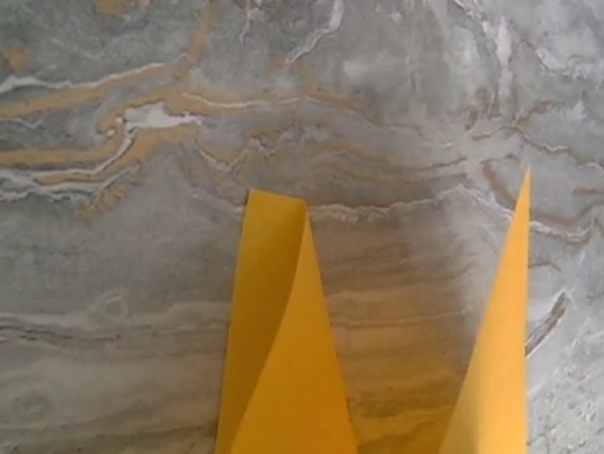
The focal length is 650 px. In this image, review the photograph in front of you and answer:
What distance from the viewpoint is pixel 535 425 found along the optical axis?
0.164 metres

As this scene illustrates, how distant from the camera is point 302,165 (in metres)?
0.112

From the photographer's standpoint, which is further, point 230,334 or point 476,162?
point 476,162

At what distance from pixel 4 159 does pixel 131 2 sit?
2.7cm

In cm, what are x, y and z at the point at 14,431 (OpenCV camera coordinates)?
(-3.8, 2.7, 8.6)

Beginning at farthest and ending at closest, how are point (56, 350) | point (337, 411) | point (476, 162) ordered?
1. point (476, 162)
2. point (337, 411)
3. point (56, 350)

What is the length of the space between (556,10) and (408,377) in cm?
9.6

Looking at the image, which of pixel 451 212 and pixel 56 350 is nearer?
pixel 56 350

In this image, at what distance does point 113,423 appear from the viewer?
9.4cm

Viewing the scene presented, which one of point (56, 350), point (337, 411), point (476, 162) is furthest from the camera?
point (476, 162)

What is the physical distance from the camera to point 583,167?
0.554 feet

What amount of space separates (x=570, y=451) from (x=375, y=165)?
0.112 metres

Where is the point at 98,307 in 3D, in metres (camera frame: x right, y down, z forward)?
(-0.028, 0.011, 0.092)

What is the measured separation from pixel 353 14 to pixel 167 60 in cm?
3.8

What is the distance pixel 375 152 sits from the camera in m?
0.122

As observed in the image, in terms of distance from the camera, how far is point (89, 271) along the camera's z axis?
0.091 meters

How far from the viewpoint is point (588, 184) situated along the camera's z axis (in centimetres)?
17.1

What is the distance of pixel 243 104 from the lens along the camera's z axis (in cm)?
10.4

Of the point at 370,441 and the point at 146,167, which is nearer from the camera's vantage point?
the point at 146,167

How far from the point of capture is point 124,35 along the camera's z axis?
3.63 inches

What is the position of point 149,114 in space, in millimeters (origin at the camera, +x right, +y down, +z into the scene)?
(-21, -16, 95)
